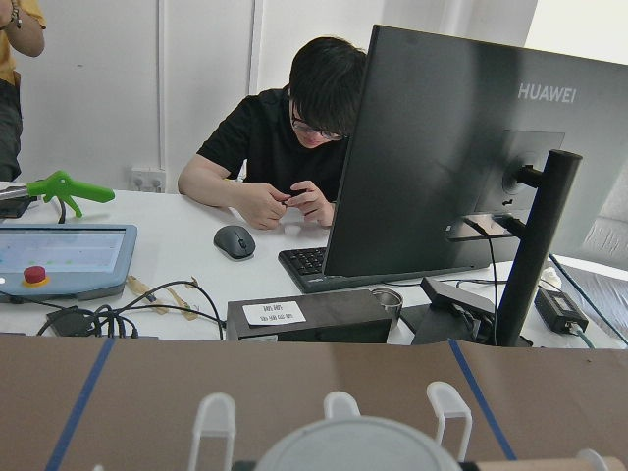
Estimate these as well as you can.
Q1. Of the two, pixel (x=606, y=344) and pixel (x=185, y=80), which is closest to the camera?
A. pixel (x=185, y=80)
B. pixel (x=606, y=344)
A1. B

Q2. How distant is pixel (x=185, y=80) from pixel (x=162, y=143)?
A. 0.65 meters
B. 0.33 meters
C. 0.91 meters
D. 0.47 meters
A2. B

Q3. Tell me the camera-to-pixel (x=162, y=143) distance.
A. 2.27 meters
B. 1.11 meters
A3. A

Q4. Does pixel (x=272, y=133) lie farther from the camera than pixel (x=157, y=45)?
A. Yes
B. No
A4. B

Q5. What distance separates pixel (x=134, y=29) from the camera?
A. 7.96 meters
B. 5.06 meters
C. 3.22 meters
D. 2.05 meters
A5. D

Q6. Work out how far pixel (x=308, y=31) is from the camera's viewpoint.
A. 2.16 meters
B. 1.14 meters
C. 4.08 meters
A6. A

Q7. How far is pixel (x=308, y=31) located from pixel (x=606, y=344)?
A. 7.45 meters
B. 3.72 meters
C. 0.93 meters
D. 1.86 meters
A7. D

